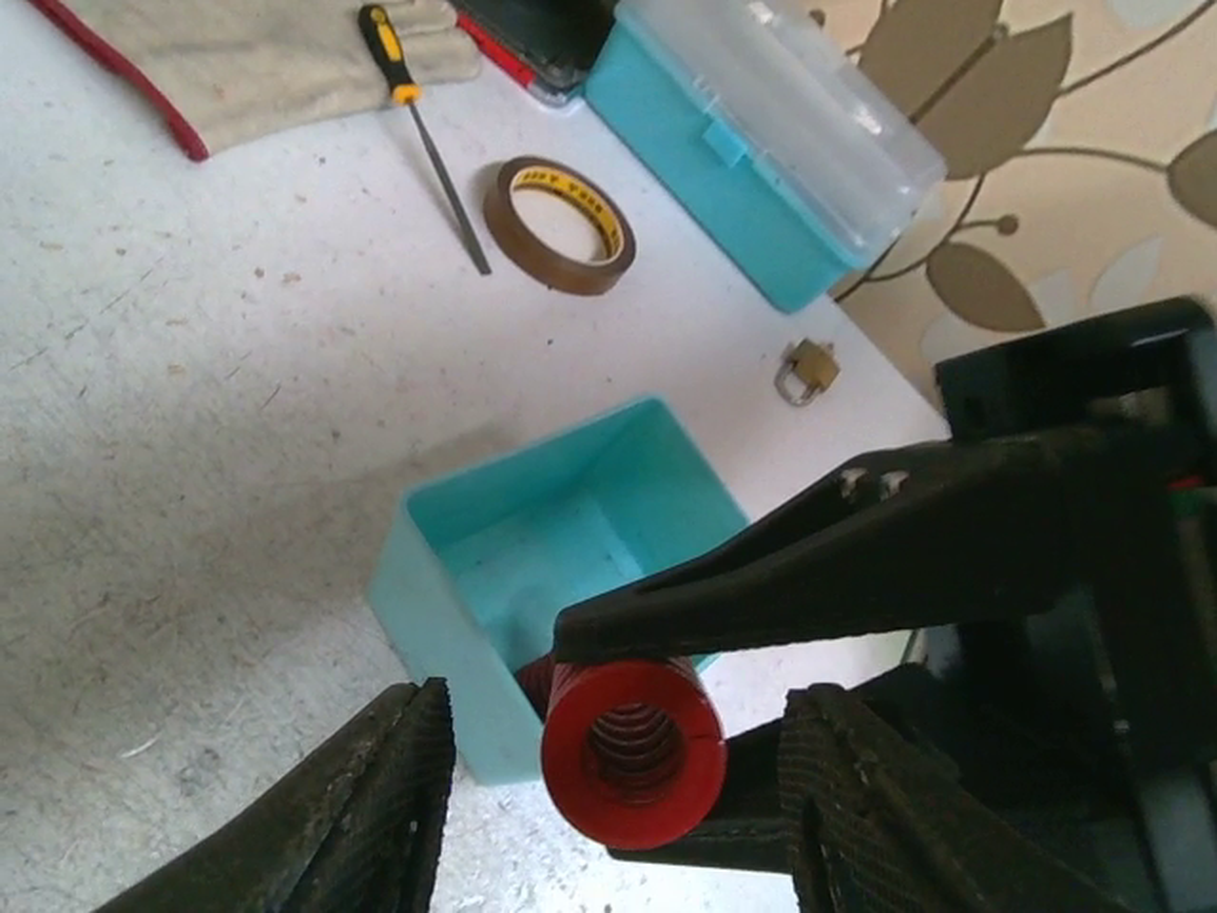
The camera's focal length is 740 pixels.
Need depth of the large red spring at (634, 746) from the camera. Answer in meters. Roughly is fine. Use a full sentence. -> The depth of the large red spring at (634, 746) is 0.11 meters.
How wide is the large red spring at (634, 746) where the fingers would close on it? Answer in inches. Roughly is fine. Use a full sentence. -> Measured across, the large red spring at (634, 746) comes to 1 inch.
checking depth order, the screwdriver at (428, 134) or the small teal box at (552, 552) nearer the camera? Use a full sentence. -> Of the small teal box at (552, 552) and the screwdriver at (428, 134), the one nearer the lens is the small teal box.
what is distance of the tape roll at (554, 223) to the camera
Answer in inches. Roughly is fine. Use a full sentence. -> The tape roll at (554, 223) lies at roughly 19 inches from the camera.
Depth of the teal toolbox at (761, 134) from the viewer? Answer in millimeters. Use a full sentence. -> The distance from the camera to the teal toolbox at (761, 134) is 510 millimeters.
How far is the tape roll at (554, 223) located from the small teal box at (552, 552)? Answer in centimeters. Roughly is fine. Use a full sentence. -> The straight-line distance between the tape roll at (554, 223) and the small teal box at (552, 552) is 23 centimeters.
